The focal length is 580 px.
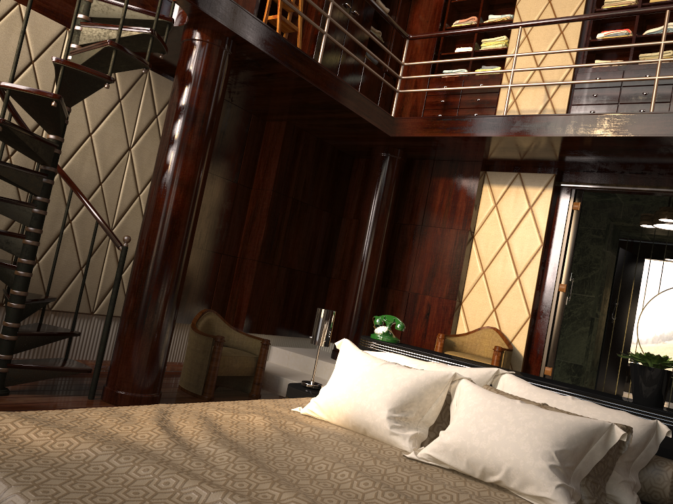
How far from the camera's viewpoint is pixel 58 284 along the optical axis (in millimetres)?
3779

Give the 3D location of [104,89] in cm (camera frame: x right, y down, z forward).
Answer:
(-154, -108, 387)

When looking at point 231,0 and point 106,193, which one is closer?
point 231,0

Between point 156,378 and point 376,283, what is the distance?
2292 millimetres

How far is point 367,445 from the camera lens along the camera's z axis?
188 cm

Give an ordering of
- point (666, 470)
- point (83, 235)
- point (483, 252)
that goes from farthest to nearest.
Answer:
point (483, 252)
point (83, 235)
point (666, 470)

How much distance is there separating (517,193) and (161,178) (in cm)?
295

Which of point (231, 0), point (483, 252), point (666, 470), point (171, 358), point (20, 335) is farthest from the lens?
point (483, 252)

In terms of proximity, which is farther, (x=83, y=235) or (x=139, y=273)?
(x=83, y=235)

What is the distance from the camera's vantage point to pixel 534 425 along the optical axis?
5.58ft

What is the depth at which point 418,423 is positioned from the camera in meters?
1.98

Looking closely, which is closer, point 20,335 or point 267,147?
point 20,335

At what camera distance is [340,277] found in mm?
5651

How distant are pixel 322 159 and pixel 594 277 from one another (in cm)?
302

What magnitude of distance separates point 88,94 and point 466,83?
3547 millimetres

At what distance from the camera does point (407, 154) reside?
5252 mm

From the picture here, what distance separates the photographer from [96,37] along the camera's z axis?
121 inches

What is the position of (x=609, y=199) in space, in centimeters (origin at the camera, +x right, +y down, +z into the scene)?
(274, -52, 585)

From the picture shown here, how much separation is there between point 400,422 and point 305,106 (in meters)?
3.07

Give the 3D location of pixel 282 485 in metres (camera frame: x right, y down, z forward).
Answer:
(-0.12, 0.53, 1.32)

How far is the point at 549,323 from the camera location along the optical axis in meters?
4.70

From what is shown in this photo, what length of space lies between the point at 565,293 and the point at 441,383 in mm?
3091

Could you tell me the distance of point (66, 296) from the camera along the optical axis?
3825mm
